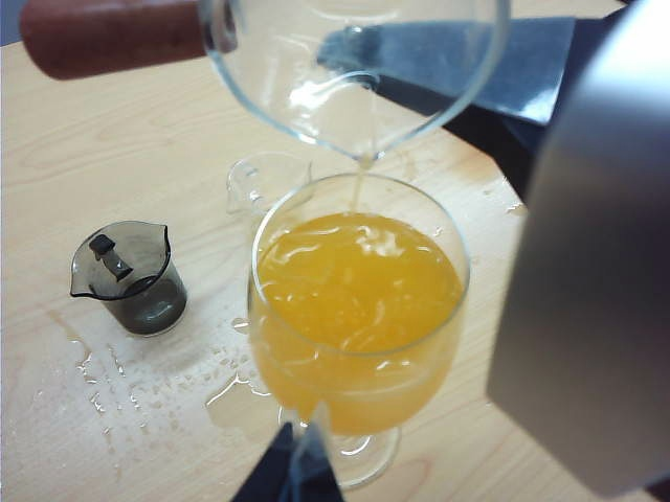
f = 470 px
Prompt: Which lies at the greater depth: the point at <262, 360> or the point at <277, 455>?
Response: point at <262, 360>

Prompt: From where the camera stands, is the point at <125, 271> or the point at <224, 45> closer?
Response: point at <224, 45>

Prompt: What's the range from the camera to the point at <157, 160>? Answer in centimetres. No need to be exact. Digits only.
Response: 43

